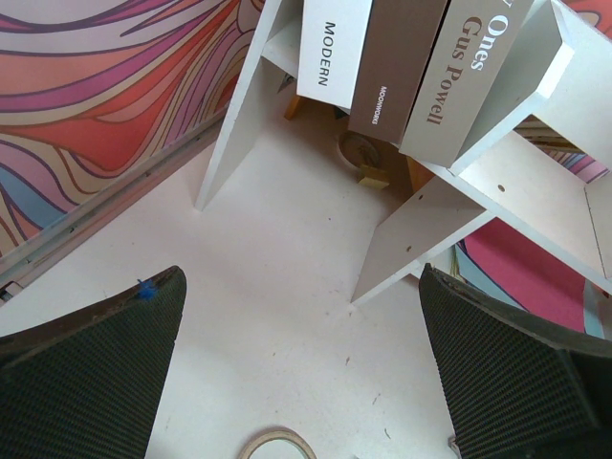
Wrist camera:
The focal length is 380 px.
Please report the distance between the lens and point 233,166. (Unit: m) Tell me briefly.
The depth is 0.515 m.
Which object, point 267,142 or point 284,442, has more distance to the camera? Tell me briefly.
My answer is point 267,142.
Depth-wise, point 555,282 or point 125,251: which comes first? Tell me briefly.
Point 125,251, I think.
how far is point 555,282 from point 267,142 in real life
(Unit: m) Tell me briefly.
Straight line: 0.465 m.
Give me the depth of point 247,109. (Unit: m) Tell me briefly.
0.375 m from the camera.
